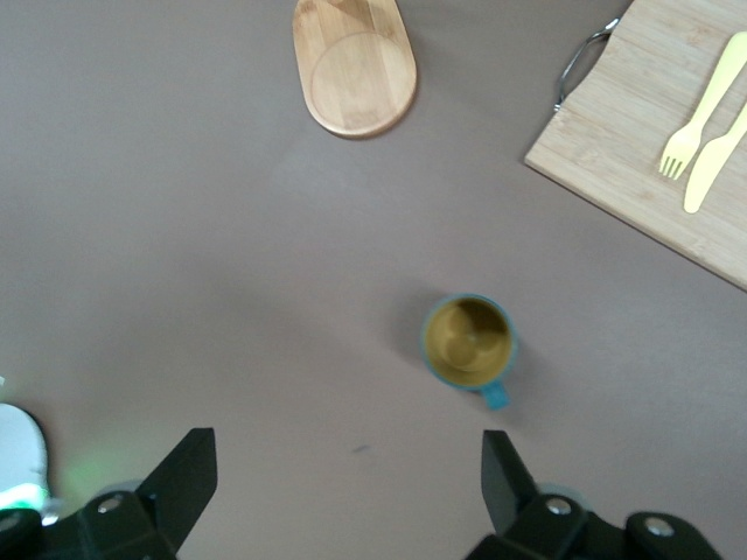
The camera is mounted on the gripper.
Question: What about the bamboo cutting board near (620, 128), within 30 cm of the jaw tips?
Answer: No

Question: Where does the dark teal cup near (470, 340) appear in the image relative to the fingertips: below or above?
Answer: Above

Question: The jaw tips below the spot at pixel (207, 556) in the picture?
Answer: No

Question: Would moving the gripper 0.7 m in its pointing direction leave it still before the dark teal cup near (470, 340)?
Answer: No

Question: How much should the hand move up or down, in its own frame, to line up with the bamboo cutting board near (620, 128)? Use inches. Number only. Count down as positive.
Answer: -7.6

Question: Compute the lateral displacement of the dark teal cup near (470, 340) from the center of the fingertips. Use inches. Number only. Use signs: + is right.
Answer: +4.2

